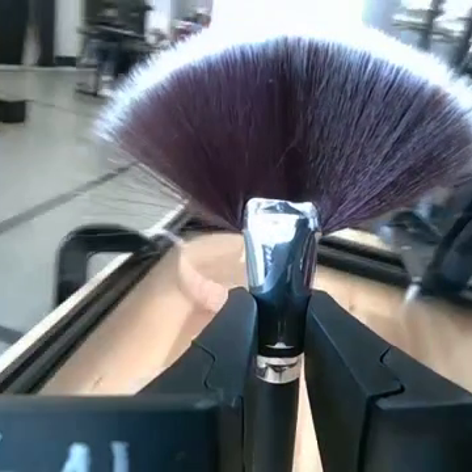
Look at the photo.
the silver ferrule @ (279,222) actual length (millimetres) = 36
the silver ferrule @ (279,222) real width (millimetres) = 15
